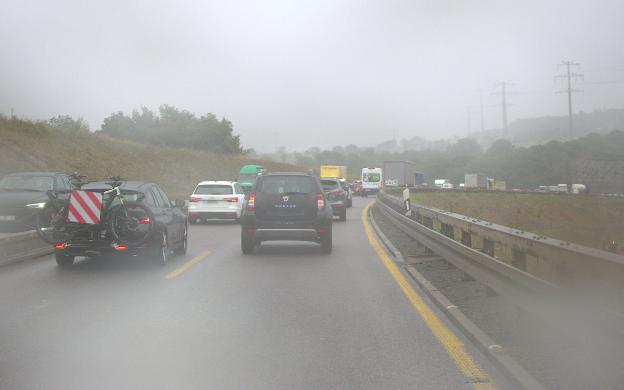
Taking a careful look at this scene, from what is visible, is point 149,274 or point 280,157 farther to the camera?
point 280,157

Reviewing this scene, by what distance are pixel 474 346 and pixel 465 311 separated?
7.43ft

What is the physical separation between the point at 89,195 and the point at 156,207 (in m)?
1.03

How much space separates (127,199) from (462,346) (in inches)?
325

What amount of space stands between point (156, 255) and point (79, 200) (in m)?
1.50

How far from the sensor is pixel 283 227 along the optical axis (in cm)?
2111

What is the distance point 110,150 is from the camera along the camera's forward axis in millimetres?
17050

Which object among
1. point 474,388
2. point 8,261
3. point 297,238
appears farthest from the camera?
point 297,238

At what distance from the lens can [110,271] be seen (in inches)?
675

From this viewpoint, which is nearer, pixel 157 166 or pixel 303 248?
pixel 157 166

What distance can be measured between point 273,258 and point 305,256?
61 centimetres

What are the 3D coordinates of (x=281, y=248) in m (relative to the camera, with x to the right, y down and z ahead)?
(-0.54, 1.09, 21.14)

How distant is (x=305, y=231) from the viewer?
21061mm

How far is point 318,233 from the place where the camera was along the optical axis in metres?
21.0

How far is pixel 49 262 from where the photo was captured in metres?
16.8

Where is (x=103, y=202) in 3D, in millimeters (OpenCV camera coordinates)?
(-3164, 182, 17062)

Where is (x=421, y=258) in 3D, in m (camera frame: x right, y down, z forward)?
(2.01, 1.21, 20.18)

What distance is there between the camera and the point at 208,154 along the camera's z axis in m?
17.3

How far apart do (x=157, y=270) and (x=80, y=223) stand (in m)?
1.37

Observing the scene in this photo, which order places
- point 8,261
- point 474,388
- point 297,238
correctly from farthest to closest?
point 297,238 > point 8,261 > point 474,388

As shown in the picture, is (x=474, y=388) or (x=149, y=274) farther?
(x=149, y=274)

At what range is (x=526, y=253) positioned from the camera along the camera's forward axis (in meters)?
10.6

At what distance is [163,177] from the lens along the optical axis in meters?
17.2
